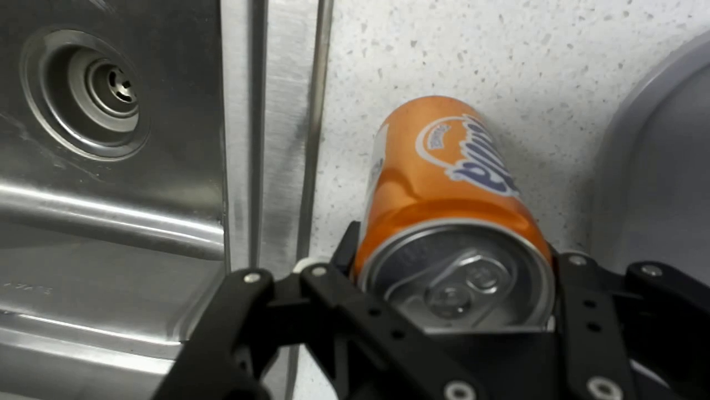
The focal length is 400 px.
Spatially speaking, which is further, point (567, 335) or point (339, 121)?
point (339, 121)

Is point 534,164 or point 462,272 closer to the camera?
point 462,272

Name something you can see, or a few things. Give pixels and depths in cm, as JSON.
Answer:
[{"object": "orange cylindrical drink can", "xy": [449, 195], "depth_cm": 11.8}, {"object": "white speckled worktop", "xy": [532, 61], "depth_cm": 17.7}, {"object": "shallow light grey rectangular tray", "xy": [665, 178], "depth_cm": 19.3}, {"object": "steel double sink", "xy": [291, 111], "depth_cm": 19.7}]

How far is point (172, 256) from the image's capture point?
1.254ft

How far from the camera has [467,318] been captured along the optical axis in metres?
0.129

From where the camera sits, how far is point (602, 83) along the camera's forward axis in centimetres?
17.8

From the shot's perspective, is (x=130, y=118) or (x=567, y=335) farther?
(x=130, y=118)

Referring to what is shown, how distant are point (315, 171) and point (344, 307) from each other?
0.433ft

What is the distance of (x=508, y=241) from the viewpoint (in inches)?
4.51

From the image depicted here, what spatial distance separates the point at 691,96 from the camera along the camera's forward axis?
174 mm

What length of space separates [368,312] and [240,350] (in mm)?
31

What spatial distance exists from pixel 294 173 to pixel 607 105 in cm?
15.2

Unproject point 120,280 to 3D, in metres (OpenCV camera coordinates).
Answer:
(-0.208, 0.074, 0.353)

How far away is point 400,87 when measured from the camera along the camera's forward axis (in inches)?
7.44

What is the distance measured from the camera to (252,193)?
0.228m

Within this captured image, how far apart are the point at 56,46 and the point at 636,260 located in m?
0.453

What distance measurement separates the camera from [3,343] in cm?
32.1

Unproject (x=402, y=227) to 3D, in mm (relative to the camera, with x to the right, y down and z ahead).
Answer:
(13, 9, 116)
